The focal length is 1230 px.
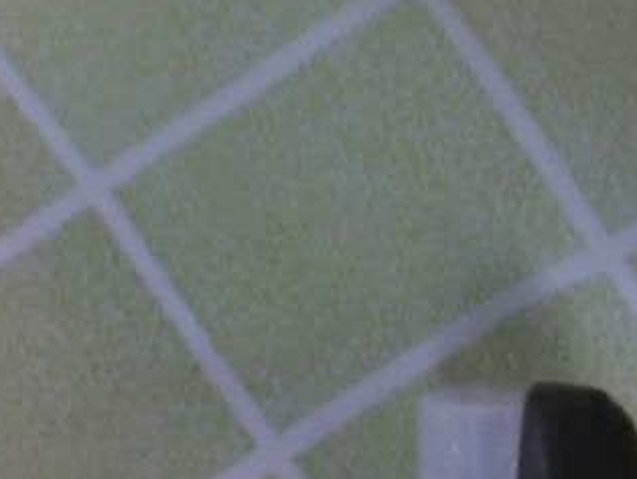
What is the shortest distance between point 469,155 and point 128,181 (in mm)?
43

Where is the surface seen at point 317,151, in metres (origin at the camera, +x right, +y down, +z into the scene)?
(0.000, -0.011, 0.152)

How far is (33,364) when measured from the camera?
6.12 inches

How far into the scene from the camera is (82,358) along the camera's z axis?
0.155 meters

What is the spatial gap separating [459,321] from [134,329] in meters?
0.041

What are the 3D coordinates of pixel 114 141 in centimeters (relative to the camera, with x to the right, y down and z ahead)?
(-2.5, -1.2, 15.3)

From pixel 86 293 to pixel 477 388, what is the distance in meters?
0.050

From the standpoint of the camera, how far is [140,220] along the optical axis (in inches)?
6.04

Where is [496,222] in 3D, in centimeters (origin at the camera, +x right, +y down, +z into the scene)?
(2.2, -0.2, 15.3)

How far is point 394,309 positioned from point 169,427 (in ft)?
0.106

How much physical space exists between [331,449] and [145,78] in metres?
0.052

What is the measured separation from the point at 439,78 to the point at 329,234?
0.077ft

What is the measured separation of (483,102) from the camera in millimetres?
152

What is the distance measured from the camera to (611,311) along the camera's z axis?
0.504ft

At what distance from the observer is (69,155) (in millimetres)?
153

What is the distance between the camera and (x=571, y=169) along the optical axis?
5.99 inches

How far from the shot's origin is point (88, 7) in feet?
0.496

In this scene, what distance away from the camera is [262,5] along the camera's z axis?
5.94 inches
